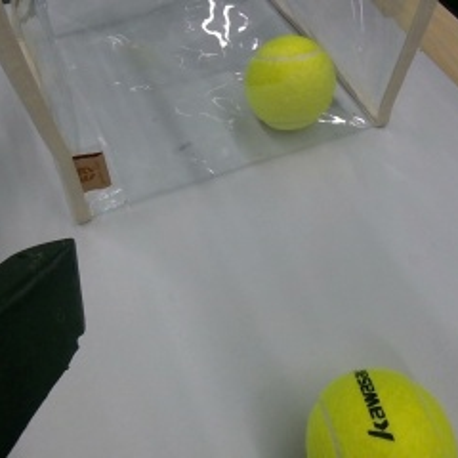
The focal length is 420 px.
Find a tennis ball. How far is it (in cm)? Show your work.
Position in the image: (378, 418)
Edges: (312, 413), (443, 413)
Apparent size = 443 - 312 = 131 px
Physical size ≈ 5.7 cm
Distance from the camera = focal length × physical size / apparent size = 420 × 5.7 / 131 = 18.3 cm
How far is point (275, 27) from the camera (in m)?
0.396
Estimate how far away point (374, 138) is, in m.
0.331
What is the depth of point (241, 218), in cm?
28.8
